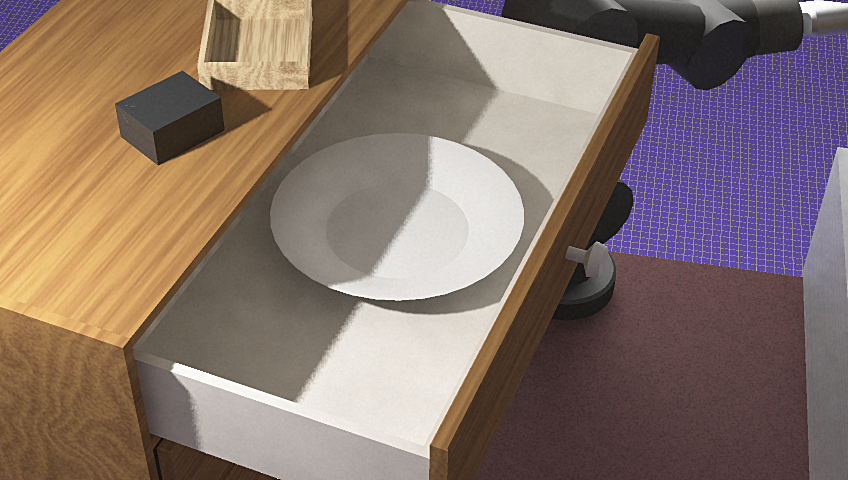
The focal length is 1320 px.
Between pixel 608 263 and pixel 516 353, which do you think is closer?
pixel 516 353

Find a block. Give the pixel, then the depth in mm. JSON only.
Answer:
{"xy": [170, 117], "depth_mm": 964}

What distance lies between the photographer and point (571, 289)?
1.58 meters

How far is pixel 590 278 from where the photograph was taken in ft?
5.25

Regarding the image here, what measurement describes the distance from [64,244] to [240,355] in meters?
0.15

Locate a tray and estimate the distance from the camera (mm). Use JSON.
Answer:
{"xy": [256, 45], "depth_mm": 1085}

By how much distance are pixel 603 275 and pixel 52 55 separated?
2.516 feet

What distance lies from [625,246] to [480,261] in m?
1.92

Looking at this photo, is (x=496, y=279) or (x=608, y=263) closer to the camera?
(x=496, y=279)

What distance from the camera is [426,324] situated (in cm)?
99.4

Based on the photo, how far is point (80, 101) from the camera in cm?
103.0

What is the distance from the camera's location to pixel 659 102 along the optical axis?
3300mm

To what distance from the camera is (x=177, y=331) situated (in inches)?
38.82

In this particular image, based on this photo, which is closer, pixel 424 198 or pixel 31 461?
pixel 31 461

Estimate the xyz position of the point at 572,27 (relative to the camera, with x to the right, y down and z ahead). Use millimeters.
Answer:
(147, -210, 1300)

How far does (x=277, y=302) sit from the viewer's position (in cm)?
101.0

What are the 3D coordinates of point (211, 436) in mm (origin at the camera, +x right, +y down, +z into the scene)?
(-144, 133, 889)

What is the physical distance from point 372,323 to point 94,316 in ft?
0.73

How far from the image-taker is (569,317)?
1.59m
